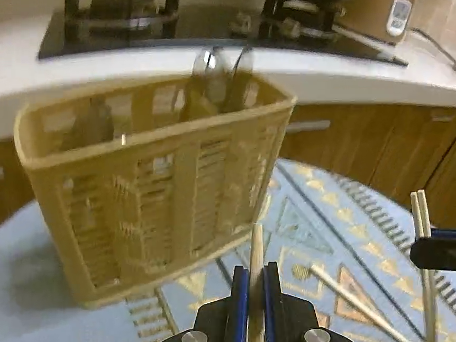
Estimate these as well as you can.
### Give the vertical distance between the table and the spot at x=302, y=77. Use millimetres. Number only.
93

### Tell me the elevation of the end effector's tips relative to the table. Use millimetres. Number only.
125

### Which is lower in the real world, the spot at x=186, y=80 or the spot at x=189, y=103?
spot at x=189, y=103

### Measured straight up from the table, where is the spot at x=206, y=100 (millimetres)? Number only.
120

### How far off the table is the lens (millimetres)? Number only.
236

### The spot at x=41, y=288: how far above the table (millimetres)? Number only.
0

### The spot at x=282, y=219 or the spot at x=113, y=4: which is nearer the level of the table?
spot at x=282, y=219

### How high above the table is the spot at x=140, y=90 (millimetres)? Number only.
136

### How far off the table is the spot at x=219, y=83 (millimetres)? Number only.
132

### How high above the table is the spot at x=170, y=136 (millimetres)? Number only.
140

